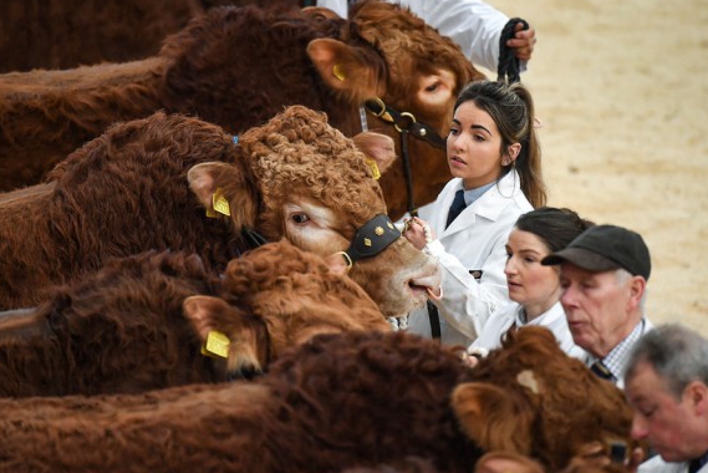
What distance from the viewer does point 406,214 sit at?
40.7ft

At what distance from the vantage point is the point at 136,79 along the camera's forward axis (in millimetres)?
11626

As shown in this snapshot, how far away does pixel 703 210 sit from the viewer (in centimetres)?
1840

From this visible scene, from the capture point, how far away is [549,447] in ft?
20.5

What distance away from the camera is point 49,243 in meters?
9.03

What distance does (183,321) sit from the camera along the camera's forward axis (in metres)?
7.44

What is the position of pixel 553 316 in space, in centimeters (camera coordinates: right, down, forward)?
(65, 26, 839)

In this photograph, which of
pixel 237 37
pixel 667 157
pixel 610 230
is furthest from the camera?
pixel 667 157

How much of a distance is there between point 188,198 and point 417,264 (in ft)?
2.86

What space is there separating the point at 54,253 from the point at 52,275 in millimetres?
80

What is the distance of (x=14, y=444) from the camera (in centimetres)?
634

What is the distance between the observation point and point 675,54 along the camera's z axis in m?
25.7

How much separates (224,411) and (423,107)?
5.46m

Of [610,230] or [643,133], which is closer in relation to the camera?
[610,230]

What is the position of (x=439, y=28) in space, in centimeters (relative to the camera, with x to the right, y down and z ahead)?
(45, -109, 1338)

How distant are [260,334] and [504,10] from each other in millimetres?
20304

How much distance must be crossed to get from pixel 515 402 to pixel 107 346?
166 centimetres

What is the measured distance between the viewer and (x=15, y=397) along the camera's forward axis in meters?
7.36

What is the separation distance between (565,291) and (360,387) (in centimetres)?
110

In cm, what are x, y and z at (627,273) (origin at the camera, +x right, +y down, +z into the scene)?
(77, 10, 720)

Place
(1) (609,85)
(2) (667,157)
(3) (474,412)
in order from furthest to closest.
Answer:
(1) (609,85) > (2) (667,157) > (3) (474,412)

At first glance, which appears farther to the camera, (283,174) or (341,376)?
(283,174)
